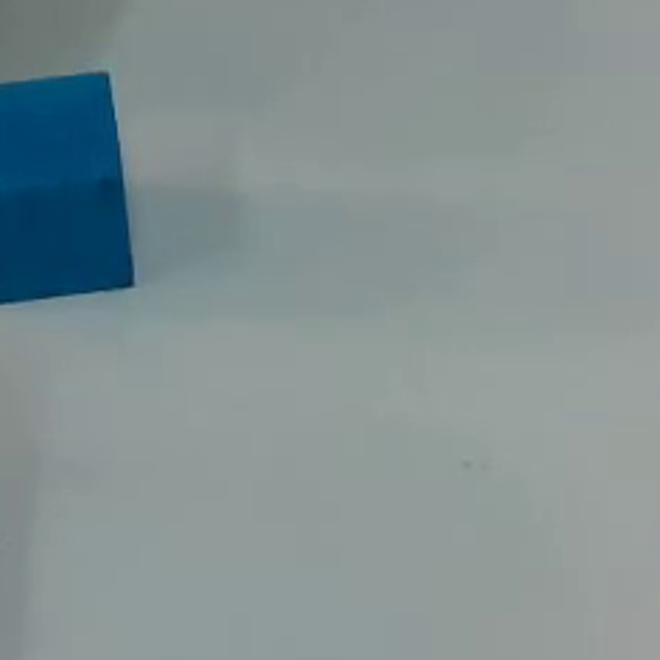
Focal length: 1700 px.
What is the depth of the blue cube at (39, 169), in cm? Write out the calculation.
True size ≈ 6.6 cm
Edges: (30, 83), (54, 294)
Size in the image = √((54 − 30)² + (294 − 83)²) = 212 px
Depth = focal length × true size / size in the image = 1700 × 6.6 / 212 = 52.9 cm
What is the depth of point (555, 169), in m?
0.568
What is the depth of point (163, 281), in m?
0.542
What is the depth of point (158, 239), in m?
0.554
